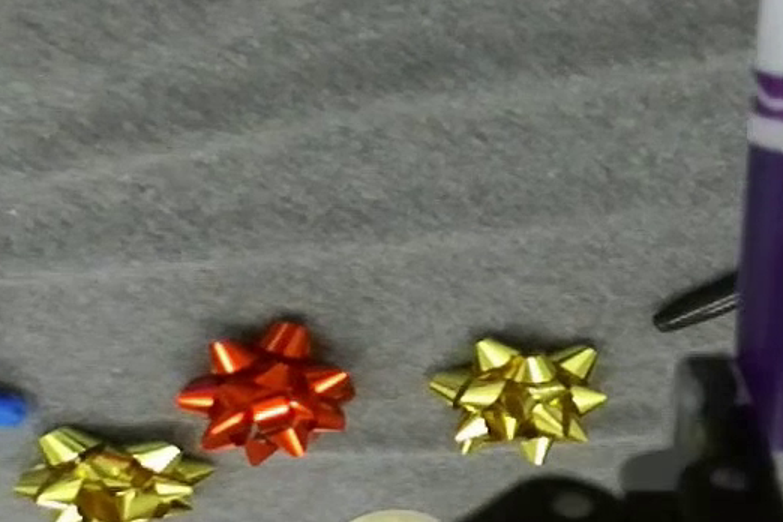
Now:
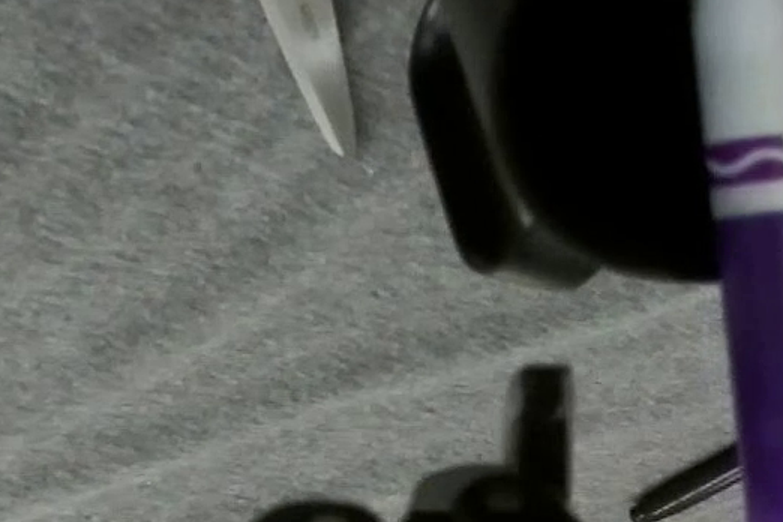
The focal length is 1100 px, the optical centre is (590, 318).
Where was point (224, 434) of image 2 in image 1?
[286, 117]
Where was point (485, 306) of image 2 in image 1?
[552, 20]
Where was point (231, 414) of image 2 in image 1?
[297, 93]
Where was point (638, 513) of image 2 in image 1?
[661, 320]
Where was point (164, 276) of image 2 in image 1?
out of view
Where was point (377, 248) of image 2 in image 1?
out of view
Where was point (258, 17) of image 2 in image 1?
out of view
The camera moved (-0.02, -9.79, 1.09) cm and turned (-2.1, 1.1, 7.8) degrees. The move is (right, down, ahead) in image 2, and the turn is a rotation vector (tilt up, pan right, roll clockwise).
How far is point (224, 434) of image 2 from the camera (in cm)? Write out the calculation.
Match in image 1: (286, 117)
Lens distortion: small
Corrected for the turn = (286, 117) rotated by (2.1, -1.1, -7.8) degrees = (233, 119)
Shift in y = 119 - 434 = -315 px
Pixels from centre = 119 - 318 = -199 px
Depth = (focal length * move down - pixels from centre * move ahead) / shift = (1100 * (-9.79) - (-199) * 1.09) / (-315) = (-10769 - (-216.91)) / (-315) = -10552.09 / (-315) = 33.5 cm
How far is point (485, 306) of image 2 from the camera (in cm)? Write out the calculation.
Match in image 1: (552, 20)
Lens distortion: small
Corrected for the turn = (552, 20) rotated by (2.1, -1.1, -7.8) degrees = (487, -15)
Shift in y = -15 - 306 = -321 px
Pixels from centre = -15 - 318 = -333 px
Depth = (focal length * move down - pixels from centre * move ahead) / shift = (1100 * (-9.79) - (-333) * 1.09) / (-321) = (-10769 - (-362.97)) / (-321) = -10406.03 / (-321) = 32.4 cm
